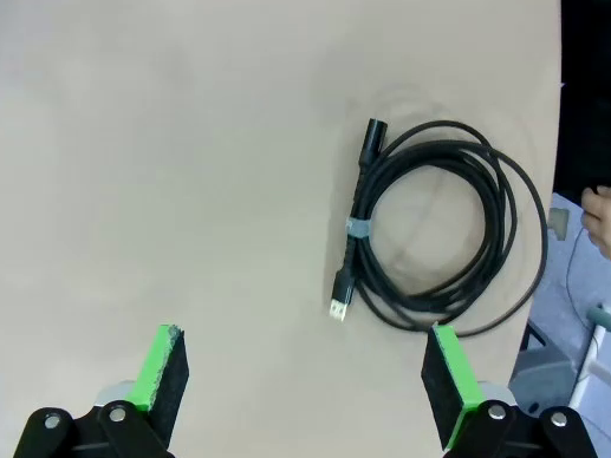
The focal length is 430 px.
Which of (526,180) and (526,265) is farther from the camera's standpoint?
(526,265)

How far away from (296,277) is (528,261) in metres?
0.189

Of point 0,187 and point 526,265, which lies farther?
point 526,265

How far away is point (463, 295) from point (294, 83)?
0.622 feet

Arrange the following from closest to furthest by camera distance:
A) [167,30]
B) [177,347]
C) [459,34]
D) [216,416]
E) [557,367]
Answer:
[177,347] → [167,30] → [459,34] → [216,416] → [557,367]

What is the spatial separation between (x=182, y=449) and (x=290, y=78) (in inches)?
11.52

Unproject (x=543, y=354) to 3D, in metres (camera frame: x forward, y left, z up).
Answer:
(0.945, -0.603, -0.316)

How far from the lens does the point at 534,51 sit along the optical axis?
11.32 inches

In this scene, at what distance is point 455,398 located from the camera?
4.07 inches

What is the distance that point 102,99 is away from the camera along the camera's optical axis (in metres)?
0.255

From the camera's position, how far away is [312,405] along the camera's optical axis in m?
0.313

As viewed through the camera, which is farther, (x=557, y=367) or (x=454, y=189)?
(x=557, y=367)

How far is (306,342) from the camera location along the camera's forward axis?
0.303 meters

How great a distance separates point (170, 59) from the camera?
0.843 ft

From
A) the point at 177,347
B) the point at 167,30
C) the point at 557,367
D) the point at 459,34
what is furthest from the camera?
the point at 557,367

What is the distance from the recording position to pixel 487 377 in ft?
1.088

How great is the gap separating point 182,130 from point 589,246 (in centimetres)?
150.1

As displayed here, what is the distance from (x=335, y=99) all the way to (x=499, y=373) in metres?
0.263

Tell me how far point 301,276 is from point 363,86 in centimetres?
13.5

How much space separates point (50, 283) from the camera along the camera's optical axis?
0.887 ft

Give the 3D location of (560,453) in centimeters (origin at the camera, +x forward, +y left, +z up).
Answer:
(7.5, -5.8, -5.0)

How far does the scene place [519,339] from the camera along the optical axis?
0.329m

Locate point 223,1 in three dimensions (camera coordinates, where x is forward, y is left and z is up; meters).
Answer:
(0.255, 0.053, 0.151)
